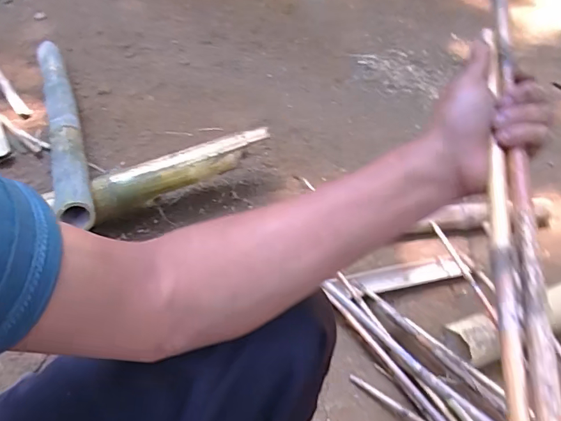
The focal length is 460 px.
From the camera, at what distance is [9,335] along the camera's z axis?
25.8 centimetres

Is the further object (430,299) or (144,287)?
(430,299)

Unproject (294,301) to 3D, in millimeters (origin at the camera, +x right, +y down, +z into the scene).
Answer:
(11, 70, 351)

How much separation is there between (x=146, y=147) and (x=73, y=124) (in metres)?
0.235

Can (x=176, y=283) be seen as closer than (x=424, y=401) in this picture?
Yes

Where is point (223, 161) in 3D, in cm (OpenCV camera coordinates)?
(-13.1, -11.2, 105.4)

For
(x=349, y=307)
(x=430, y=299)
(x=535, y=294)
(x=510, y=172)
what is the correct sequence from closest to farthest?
(x=535, y=294) → (x=510, y=172) → (x=349, y=307) → (x=430, y=299)

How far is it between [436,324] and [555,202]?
1.777 ft

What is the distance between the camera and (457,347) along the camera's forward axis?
86.4cm

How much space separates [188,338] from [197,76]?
52.16 inches

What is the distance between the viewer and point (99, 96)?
1400 millimetres

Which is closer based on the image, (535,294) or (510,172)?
(535,294)

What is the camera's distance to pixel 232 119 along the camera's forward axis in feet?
4.679

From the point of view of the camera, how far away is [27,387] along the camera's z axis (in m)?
0.402

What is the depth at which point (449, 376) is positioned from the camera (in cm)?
83.4

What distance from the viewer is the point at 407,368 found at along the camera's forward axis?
0.855 m

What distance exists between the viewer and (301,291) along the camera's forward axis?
348mm

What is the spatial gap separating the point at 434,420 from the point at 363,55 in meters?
1.303

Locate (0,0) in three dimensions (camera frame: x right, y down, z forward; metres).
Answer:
(-1.078, -0.811, 1.758)

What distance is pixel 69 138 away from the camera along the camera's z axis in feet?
3.408

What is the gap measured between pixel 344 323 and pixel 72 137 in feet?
2.410

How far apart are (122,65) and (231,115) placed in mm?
422

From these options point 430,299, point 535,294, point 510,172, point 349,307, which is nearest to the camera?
point 535,294
